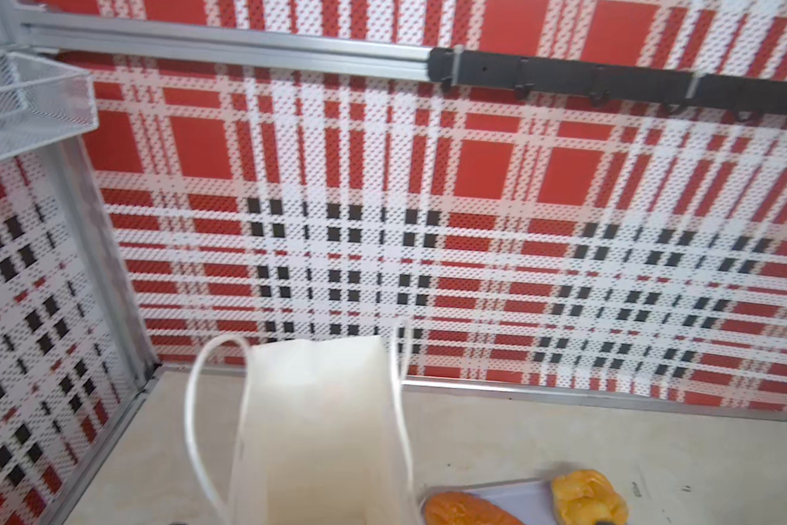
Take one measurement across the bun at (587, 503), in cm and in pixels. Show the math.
True span ≈ 7.8 cm
Opposite edges: (556, 517), (615, 491)
Span in the image = sqrt((615 - 556)^2 + (517 - 491)^2) = 64 px
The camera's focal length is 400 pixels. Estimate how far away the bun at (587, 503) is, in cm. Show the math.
Distance from the camera = focal length * true span / span in the image = 400 * 7.8 / 64 = 48.8 cm
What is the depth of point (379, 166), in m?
0.525
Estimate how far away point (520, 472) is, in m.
0.568
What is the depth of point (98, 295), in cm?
58.9
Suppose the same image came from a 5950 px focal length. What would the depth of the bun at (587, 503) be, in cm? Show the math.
Distance from the camera = focal length * true span / span in the image = 5950 * 7.8 / 64 = 725.2 cm
